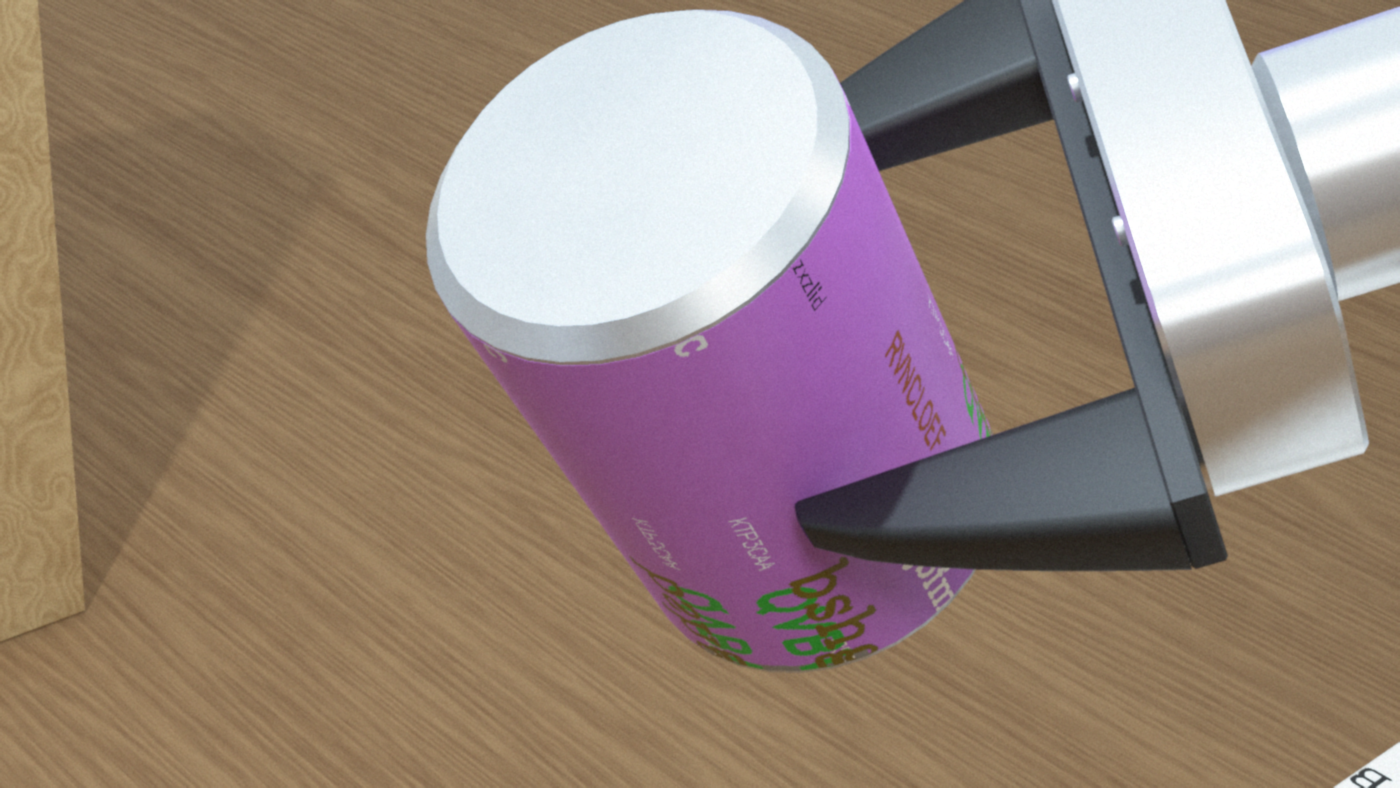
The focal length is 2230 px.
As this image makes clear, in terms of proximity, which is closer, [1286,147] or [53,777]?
[1286,147]

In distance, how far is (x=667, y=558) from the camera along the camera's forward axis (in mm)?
394

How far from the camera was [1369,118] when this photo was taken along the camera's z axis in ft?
1.17

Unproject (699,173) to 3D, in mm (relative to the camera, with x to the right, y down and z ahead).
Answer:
(0, -35, 353)

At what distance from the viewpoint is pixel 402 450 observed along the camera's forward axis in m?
2.43

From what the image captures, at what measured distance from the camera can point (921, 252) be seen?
9.818 feet

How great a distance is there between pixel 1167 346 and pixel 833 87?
6.7 cm

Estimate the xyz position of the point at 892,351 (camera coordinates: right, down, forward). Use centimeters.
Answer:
(3.2, -0.7, 37.2)

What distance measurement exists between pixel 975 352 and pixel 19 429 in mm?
1209

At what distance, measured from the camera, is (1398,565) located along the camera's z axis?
2353mm

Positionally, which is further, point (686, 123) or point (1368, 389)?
point (1368, 389)

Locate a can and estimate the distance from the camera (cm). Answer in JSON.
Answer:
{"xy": [707, 322], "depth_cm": 33.9}

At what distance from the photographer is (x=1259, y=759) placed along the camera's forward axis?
2.03m

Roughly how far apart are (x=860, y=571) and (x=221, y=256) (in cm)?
253.4

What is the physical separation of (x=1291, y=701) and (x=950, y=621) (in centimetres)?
33.3

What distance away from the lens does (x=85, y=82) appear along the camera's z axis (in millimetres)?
3349

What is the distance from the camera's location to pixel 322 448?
7.956 ft

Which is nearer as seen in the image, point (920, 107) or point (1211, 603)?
point (920, 107)
